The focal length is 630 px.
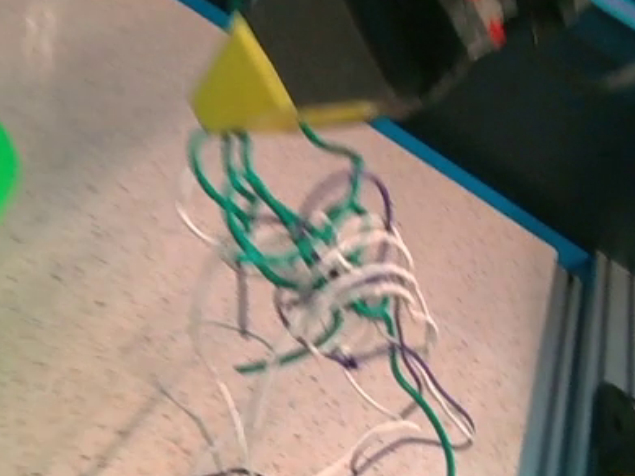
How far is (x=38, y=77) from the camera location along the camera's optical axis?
503 millimetres

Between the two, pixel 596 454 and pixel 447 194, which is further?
pixel 447 194

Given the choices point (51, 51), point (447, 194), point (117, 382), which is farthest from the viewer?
point (447, 194)

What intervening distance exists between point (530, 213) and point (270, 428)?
459 mm

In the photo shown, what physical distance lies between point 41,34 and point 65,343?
319 mm

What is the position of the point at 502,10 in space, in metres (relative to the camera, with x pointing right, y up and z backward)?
(0.055, 0.067, -0.194)

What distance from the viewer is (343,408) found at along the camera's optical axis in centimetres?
40.2

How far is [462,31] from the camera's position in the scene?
19.1 centimetres

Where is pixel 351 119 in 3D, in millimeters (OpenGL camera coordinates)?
(12, 42, -231)

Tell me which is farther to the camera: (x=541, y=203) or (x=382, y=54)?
(x=541, y=203)

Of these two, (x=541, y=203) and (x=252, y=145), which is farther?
(x=541, y=203)

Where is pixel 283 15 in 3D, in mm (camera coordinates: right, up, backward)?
(-11, 71, -207)

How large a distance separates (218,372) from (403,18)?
244 mm

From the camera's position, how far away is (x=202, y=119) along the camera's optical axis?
0.746 feet

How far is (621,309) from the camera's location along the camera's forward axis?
641 mm

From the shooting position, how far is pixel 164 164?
0.49m

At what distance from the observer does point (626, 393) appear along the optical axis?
53.5 centimetres

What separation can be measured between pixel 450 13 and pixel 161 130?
14.65 inches

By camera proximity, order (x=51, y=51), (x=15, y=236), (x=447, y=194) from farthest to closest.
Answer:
1. (x=447, y=194)
2. (x=51, y=51)
3. (x=15, y=236)

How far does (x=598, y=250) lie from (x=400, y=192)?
25.4 cm

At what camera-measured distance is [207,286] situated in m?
0.42

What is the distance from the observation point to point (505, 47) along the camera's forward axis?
0.65m

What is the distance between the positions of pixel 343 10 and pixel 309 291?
0.09m
